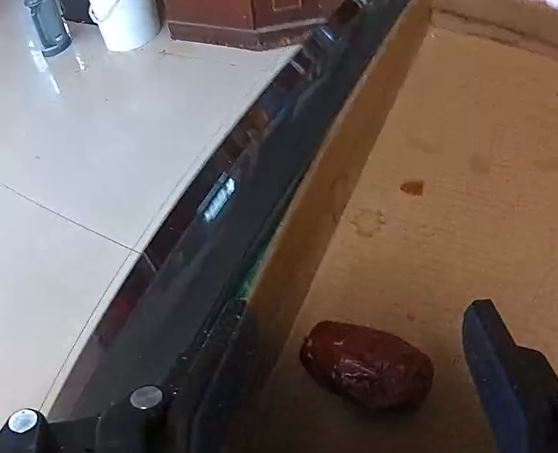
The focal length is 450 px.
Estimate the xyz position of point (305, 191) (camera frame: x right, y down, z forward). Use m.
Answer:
(0.009, -0.012, 0.157)

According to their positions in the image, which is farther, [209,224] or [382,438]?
[209,224]

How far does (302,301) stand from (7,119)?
185.6 cm

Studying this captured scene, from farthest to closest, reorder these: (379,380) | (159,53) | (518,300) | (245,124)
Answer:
(159,53), (245,124), (518,300), (379,380)

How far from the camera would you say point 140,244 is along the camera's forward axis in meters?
1.128

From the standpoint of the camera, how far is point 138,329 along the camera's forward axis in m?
0.181

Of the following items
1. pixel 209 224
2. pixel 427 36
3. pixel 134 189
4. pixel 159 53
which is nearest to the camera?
pixel 209 224

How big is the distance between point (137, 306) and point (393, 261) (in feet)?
0.369

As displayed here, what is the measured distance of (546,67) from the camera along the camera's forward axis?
0.243 meters

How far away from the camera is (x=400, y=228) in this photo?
186 millimetres

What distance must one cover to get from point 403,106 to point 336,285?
115 millimetres

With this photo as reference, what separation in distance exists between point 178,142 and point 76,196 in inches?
14.26

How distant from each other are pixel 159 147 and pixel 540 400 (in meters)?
1.356

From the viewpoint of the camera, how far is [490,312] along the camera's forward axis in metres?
0.105

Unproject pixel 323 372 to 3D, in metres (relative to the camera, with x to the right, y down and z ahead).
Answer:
(0.013, 0.048, 0.139)

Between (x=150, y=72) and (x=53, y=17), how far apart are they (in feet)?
2.114

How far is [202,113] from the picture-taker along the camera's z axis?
4.597 feet

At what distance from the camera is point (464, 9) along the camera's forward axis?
0.258 m

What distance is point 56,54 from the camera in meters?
1.793

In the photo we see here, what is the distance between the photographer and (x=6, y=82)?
5.691 ft

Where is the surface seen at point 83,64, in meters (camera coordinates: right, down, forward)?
(-0.869, -0.665, 1.701)

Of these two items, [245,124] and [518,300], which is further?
[245,124]

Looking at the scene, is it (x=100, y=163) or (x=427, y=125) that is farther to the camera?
(x=100, y=163)
